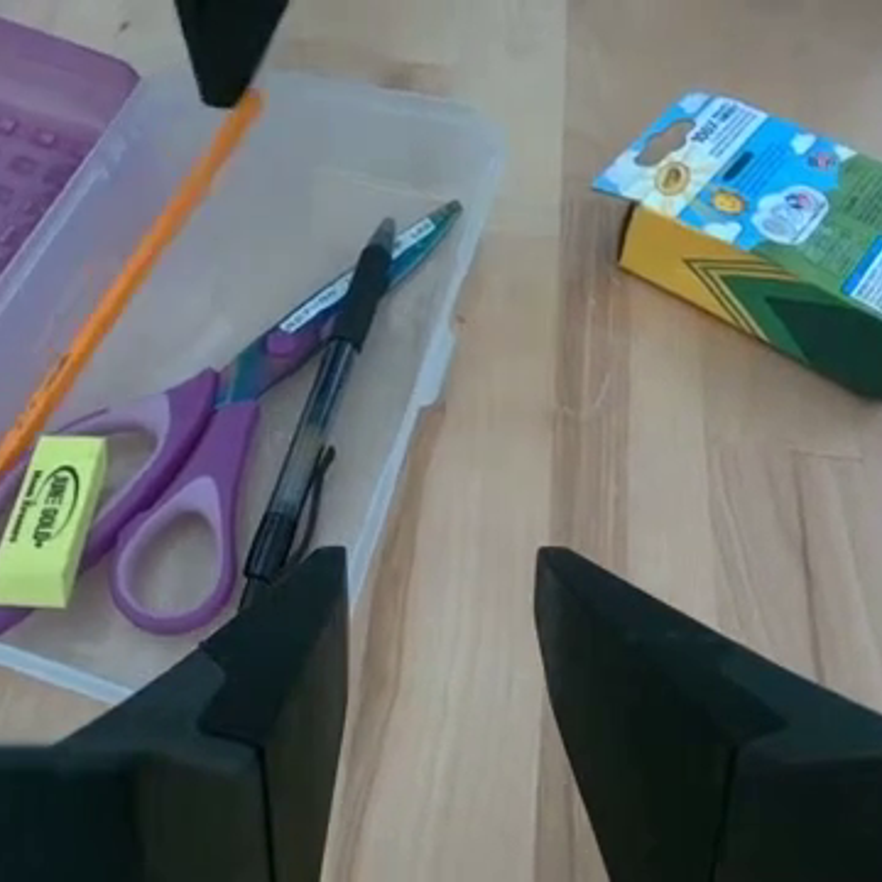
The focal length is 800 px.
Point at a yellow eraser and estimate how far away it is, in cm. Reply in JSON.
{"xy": [45, 518], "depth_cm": 20.7}
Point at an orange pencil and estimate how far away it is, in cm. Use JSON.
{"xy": [111, 282], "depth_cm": 27.2}
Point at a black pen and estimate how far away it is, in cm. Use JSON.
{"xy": [312, 442], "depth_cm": 23.3}
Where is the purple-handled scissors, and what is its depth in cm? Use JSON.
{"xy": [160, 478], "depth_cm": 22.5}
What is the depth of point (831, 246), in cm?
24.2
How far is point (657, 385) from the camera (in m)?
0.253
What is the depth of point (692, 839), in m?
0.065
